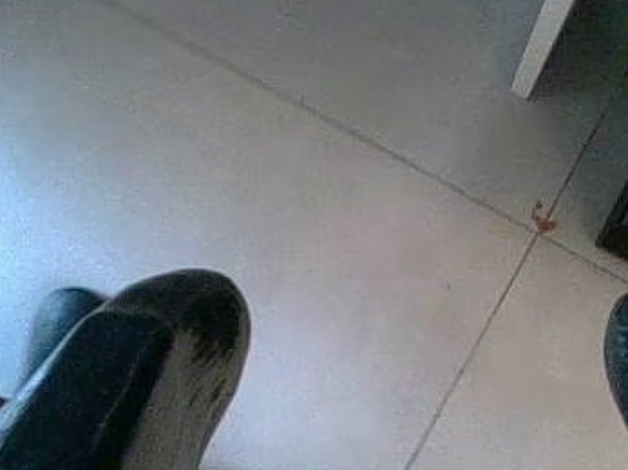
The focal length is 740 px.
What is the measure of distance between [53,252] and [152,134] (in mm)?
135

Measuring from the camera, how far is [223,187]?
647 millimetres

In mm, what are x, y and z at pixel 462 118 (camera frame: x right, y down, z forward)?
(130, -102, 637)

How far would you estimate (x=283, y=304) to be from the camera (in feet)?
2.080

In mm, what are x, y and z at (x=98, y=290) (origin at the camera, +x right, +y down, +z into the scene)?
(-186, 48, 651)

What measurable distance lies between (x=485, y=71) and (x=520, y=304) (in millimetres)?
206

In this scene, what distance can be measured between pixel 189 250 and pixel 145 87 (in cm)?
14.9

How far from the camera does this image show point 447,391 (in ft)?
2.020

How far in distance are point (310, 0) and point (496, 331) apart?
332mm

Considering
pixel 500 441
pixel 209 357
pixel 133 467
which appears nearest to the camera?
pixel 133 467

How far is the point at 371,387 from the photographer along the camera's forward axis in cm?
62.1

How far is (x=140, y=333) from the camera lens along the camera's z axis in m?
0.074

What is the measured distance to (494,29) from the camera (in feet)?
2.097

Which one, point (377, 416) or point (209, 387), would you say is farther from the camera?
point (377, 416)

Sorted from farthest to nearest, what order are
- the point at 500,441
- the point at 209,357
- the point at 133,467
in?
the point at 500,441, the point at 209,357, the point at 133,467

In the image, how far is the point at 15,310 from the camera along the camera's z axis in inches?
25.91

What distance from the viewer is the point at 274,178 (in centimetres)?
64.5

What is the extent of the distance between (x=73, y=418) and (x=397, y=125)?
1.951ft

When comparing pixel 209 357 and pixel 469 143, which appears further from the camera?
pixel 469 143

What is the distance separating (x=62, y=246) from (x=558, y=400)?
449mm

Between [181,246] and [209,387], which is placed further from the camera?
[181,246]

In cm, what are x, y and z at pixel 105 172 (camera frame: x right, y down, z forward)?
(-18.1, -5.4, 65.8)

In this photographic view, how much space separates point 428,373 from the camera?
24.39 inches
